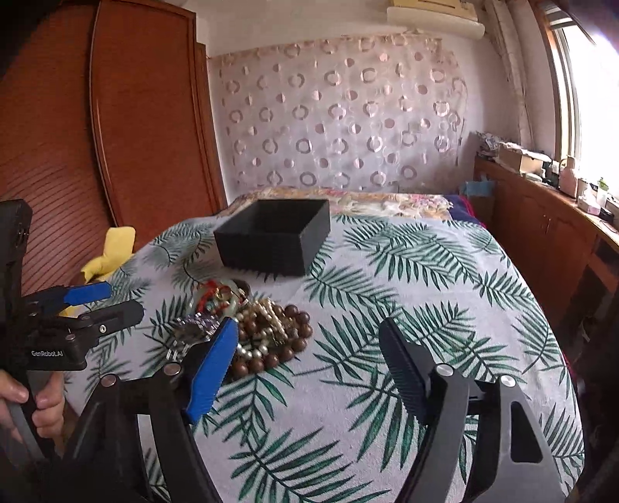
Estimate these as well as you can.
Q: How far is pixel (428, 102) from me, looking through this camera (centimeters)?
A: About 149.5 centimeters
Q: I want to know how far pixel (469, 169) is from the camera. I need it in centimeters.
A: About 169.8 centimeters
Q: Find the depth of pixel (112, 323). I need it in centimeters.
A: About 11.4 centimeters
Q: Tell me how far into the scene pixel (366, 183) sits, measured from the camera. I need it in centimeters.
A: About 205.7 centimeters
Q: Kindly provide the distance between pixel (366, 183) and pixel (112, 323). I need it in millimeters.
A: About 2185 millimeters
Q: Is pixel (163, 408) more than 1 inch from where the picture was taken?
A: Yes
